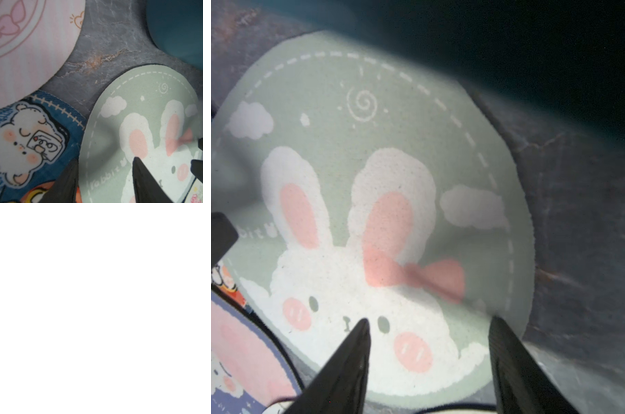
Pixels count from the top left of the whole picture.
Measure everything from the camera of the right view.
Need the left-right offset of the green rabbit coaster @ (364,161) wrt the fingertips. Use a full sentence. The sideways correction needed to align the end effector with the green rabbit coaster @ (364,161) is 2.7 cm left.
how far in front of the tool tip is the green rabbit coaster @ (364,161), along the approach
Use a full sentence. The approach-axis offset between the TCP and the green rabbit coaster @ (364,161) is 3.2 cm.
